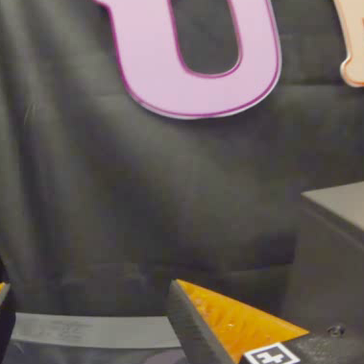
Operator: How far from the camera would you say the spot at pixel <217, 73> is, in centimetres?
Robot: The camera is 35.4 cm from the spot at pixel <217, 73>.
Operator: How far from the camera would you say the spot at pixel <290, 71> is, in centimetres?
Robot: The camera is 36.0 cm from the spot at pixel <290, 71>.
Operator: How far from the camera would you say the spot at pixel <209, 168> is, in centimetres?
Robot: The camera is 36.7 cm from the spot at pixel <209, 168>.
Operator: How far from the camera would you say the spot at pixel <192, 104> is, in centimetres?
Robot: The camera is 35.5 cm from the spot at pixel <192, 104>.
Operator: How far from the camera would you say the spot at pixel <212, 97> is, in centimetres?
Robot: The camera is 35.7 cm from the spot at pixel <212, 97>.
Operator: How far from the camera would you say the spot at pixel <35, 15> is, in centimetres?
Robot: The camera is 31.2 cm from the spot at pixel <35, 15>.
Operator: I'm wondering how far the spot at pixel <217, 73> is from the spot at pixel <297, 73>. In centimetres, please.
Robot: I get 10.7 cm.
